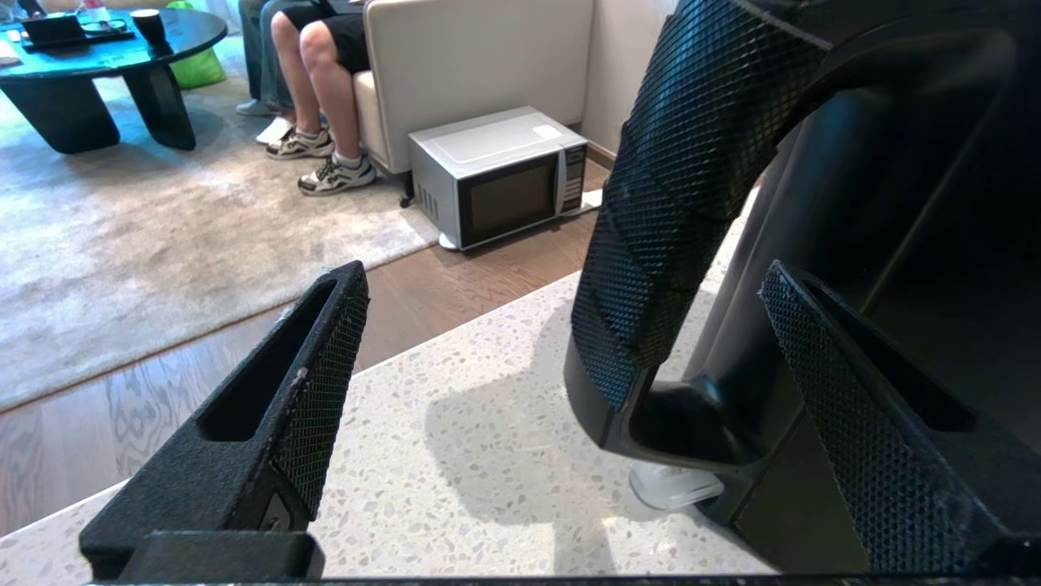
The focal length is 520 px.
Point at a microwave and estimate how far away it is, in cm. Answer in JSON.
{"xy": [497, 161], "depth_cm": 151.3}
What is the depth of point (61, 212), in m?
1.735
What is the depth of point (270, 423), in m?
0.072
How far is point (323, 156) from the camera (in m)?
2.006
